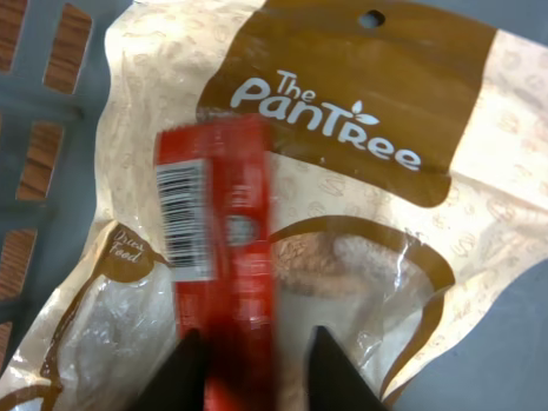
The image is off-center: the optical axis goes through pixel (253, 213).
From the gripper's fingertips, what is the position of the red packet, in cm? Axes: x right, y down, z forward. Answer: -0.8, -4.3, -1.1
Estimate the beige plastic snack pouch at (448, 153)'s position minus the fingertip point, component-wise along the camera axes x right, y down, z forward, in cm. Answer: 5.4, -5.0, 0.9
